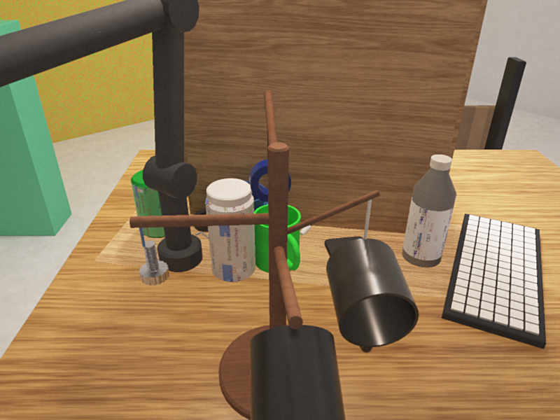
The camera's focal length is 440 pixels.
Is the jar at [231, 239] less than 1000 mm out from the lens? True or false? true
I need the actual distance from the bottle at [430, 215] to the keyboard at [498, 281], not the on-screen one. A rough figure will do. about 144 mm
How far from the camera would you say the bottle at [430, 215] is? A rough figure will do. about 681 mm
